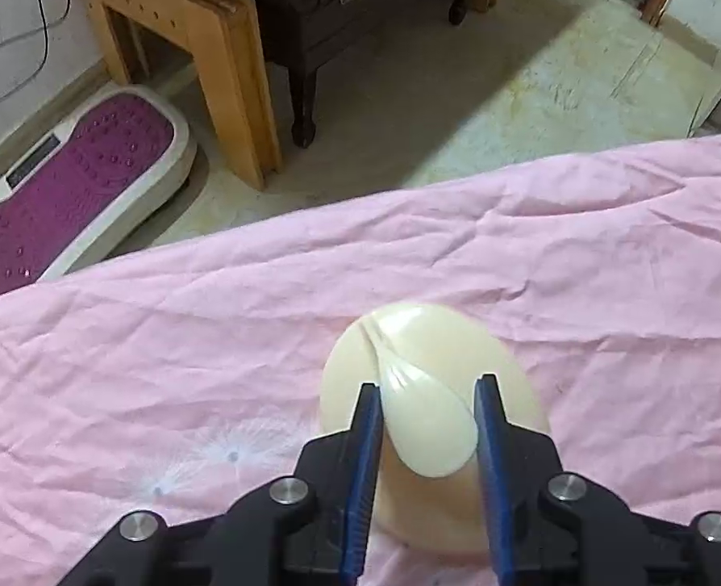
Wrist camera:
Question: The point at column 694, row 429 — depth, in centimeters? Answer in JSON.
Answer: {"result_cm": 14.7}

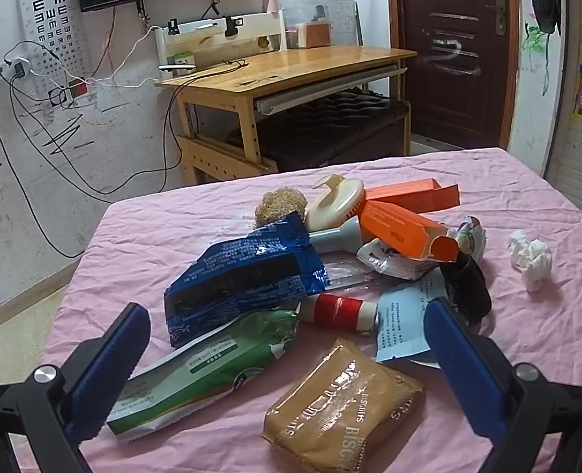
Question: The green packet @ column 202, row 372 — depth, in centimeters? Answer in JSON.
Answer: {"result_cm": 19.8}

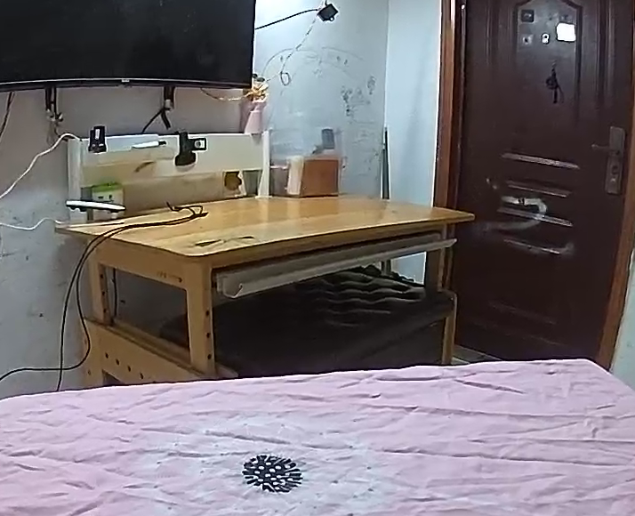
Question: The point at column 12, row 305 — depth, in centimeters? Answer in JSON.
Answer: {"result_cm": 132.7}

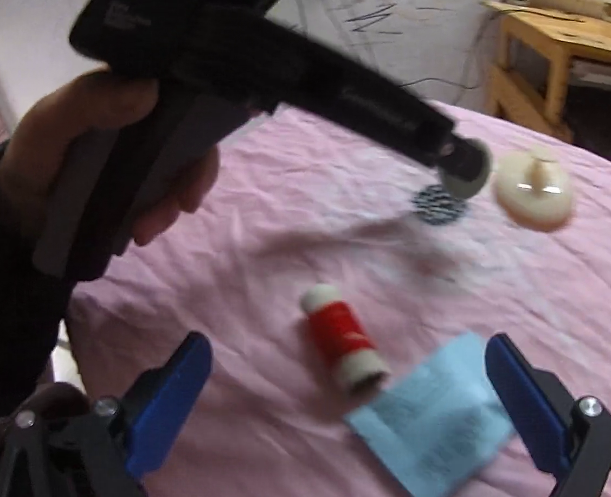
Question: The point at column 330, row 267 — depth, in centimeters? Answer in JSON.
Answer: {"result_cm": 19.1}

